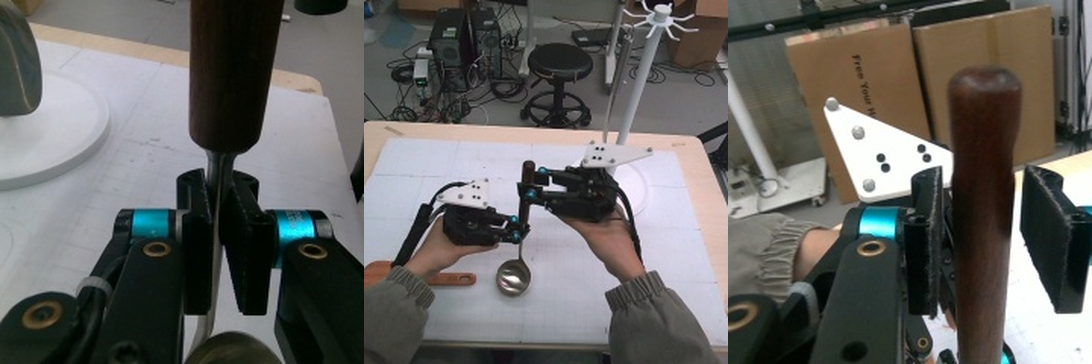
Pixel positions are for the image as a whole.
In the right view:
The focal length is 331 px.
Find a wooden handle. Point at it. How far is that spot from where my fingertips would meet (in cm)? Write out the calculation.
Where the fingertips would meet: at (976, 200), depth ≈ 11.2 cm
Wooden handle: at (982, 152), depth ≈ 8.5 cm
Forward = object depth − fingertip depth = 8.5 − 11.2 = -2.7 cm
Right of the fingertips ≈ -0.1 cm
Down from the fingertips ≈ -1.4 cm
Total distance = √(forward² + right² + down²) = √((-2.7)² + (-0.1)² + (-1.4)²) = 3.0 cm
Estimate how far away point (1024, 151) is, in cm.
213.0
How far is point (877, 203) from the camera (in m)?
0.167
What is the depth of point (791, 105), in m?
2.501
